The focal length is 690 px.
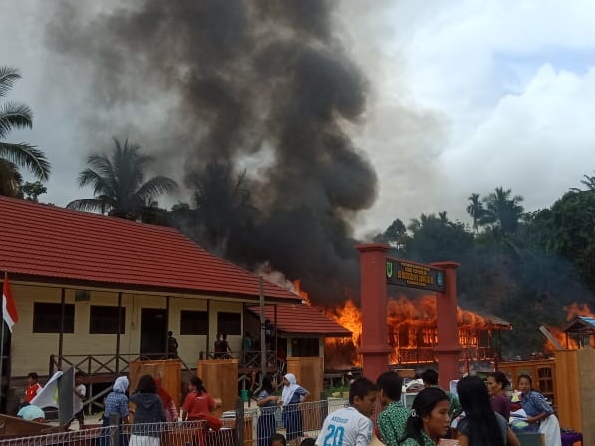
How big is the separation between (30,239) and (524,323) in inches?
1197

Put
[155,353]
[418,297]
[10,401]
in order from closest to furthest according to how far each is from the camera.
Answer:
1. [10,401]
2. [155,353]
3. [418,297]

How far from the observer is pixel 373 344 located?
39.4 ft

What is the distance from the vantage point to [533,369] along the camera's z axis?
15.9m

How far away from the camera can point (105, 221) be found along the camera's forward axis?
24.0 meters

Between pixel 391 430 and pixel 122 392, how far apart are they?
5421mm

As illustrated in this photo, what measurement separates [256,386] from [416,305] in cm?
1457

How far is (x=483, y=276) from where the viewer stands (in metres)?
45.2

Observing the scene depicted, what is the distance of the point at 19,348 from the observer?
1816cm

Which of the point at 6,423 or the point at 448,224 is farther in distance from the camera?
the point at 448,224

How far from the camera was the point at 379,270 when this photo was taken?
41.5 feet

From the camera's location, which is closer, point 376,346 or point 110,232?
point 376,346

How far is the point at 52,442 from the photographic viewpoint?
730 centimetres

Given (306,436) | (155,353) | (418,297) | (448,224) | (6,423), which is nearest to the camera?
(6,423)

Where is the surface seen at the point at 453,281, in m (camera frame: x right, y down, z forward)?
(3.76, 1.41, 16.43)

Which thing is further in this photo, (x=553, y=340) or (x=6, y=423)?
(x=553, y=340)

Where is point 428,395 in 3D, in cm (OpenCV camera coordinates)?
(85, 112, 444)

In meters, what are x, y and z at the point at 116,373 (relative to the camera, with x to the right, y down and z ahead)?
(-5.22, 4.35, 19.86)

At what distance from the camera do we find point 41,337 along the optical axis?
18842mm

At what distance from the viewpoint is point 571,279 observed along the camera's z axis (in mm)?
40149

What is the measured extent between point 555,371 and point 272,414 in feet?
17.1

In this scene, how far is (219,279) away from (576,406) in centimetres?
1455

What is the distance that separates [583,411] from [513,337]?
3051 centimetres
